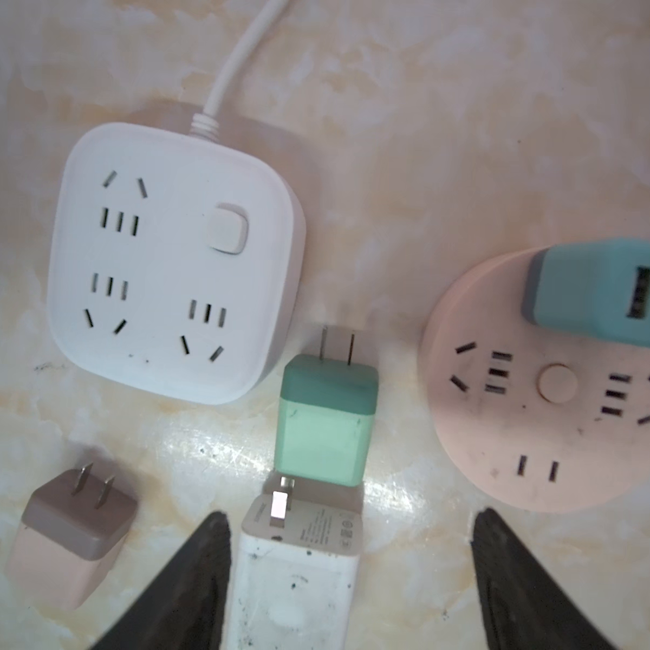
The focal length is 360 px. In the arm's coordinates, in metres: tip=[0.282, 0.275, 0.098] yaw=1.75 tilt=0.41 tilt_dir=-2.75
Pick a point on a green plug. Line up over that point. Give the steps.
Green plug: at (330, 391)
Where the gripper would land: (360, 445)
Offset right in the picture ≈ -0.011 m
Offset up in the picture ≈ 0.021 m
Picture right, in the arm's axes = (cos(yaw), sin(yaw)) = (cos(1.75), sin(1.75)) = (-0.178, 0.984)
Picture up, in the arm's axes = (-sin(yaw), cos(yaw)) = (-0.984, -0.178)
Move = offset right · picture right + offset up · picture up = -0.011 · (-0.178, 0.984) + 0.021 · (-0.984, -0.178) = (-0.019, -0.015) m
New position = tip + move = (0.282, 0.275) + (-0.019, -0.015) = (0.263, 0.260) m
Distance to move = √((-0.019)² + (-0.015)²) = 0.024 m
Lined up already (within 0.02 m)? 0.024 ≥ 0.02, so no
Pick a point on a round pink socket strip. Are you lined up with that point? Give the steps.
Round pink socket strip: at (558, 411)
Where the gripper would land: (360, 445)
Offset right in the picture ≈ 0.079 m
Offset up in the picture ≈ 0.015 m
Picture right, in the arm's axes = (cos(yaw), sin(yaw)) = (cos(1.75), sin(1.75)) = (-0.178, 0.984)
Picture up, in the arm's axes = (-sin(yaw), cos(yaw)) = (-0.984, -0.178)
Move = offset right · picture right + offset up · picture up = 0.079 · (-0.178, 0.984) + 0.015 · (-0.984, -0.178) = (-0.029, 0.075) m
New position = tip + move = (0.282, 0.275) + (-0.029, 0.075) = (0.253, 0.350) m
Distance to move = √((-0.029)² + 0.075²) = 0.080 m
Lined up (within 0.02 m)? 0.080 ≥ 0.02, so no
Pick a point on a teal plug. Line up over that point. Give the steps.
Teal plug: at (634, 292)
Where the gripper would land: (360, 445)
Offset right in the picture ≈ 0.077 m
Offset up in the picture ≈ 0.058 m
Picture right, in the arm's axes = (cos(yaw), sin(yaw)) = (cos(1.75), sin(1.75)) = (-0.178, 0.984)
Picture up, in the arm's axes = (-sin(yaw), cos(yaw)) = (-0.984, -0.178)
Move = offset right · picture right + offset up · picture up = 0.077 · (-0.178, 0.984) + 0.058 · (-0.984, -0.178) = (-0.071, 0.065) m
New position = tip + move = (0.282, 0.275) + (-0.071, 0.065) = (0.211, 0.340) m
Distance to move = √((-0.071)² + 0.065²) = 0.096 m
Lined up already (within 0.02 m)? 0.096 ≥ 0.02, so no
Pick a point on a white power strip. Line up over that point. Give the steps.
White power strip: at (179, 220)
Where the gripper would land: (360, 445)
Offset right in the picture ≈ -0.071 m
Offset up in the picture ≈ 0.087 m
Picture right, in the arm's axes = (cos(yaw), sin(yaw)) = (cos(1.75), sin(1.75)) = (-0.178, 0.984)
Picture up, in the arm's axes = (-sin(yaw), cos(yaw)) = (-0.984, -0.178)
Move = offset right · picture right + offset up · picture up = -0.071 · (-0.178, 0.984) + 0.087 · (-0.984, -0.178) = (-0.073, -0.085) m
New position = tip + move = (0.282, 0.275) + (-0.073, -0.085) = (0.209, 0.190) m
Distance to move = √((-0.073)² + (-0.085)²) = 0.112 m
Lined up already (within 0.02 m)? 0.112 ≥ 0.02, so no
